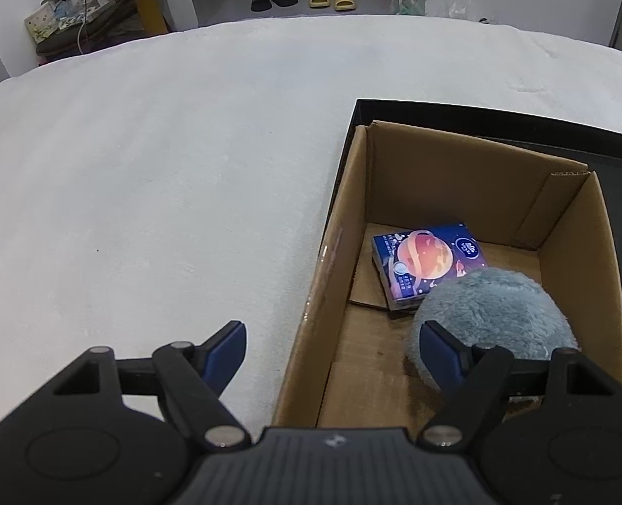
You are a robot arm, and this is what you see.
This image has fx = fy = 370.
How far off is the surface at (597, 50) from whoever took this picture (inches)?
17.1 inches.
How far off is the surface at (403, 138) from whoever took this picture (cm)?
20.2 centimetres.
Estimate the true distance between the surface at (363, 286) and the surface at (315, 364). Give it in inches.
3.4 inches.
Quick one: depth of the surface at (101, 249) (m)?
0.317 metres.
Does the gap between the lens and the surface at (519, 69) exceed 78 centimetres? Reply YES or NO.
NO.
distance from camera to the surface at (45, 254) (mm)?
324 millimetres.
